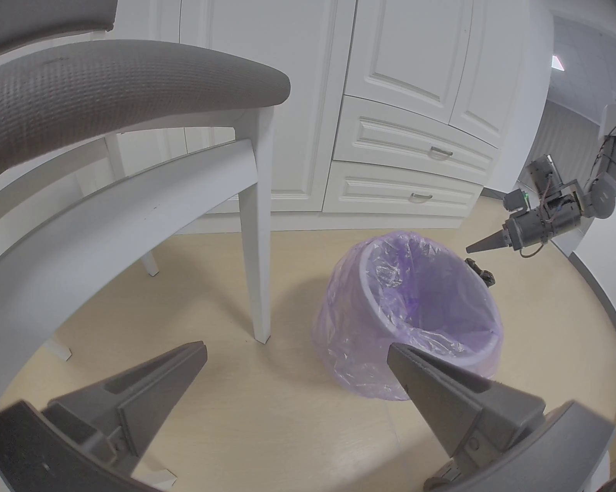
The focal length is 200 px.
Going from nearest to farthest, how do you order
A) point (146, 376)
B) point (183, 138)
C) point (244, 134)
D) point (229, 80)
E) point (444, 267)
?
1. point (146, 376)
2. point (229, 80)
3. point (244, 134)
4. point (444, 267)
5. point (183, 138)

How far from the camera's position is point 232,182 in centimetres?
13.9

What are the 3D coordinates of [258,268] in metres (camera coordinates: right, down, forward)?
(-0.060, 0.027, 0.239)

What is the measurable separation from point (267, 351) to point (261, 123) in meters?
0.40

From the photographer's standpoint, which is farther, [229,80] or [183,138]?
[183,138]

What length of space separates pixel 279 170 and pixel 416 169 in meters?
0.47

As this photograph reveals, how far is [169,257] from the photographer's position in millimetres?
529

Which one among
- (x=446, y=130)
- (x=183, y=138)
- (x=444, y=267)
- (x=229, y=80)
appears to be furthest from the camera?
(x=446, y=130)

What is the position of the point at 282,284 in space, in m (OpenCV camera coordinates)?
(-0.068, 0.103, 0.524)

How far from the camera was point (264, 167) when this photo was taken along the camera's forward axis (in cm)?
17.1

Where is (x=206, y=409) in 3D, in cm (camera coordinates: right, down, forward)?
(-17.7, 29.4, 26.8)

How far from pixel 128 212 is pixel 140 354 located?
0.44 m

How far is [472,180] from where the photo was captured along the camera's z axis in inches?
28.04

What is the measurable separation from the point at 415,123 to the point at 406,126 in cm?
3.7

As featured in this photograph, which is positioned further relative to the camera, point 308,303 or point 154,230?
point 308,303

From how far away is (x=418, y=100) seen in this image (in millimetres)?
473

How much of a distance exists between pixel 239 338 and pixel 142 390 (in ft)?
1.27

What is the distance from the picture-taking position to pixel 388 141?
0.54 metres

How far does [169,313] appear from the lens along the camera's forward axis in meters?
0.40

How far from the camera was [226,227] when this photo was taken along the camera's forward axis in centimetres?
63.6

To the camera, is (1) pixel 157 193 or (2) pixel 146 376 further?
(1) pixel 157 193

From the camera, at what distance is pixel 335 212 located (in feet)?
2.28
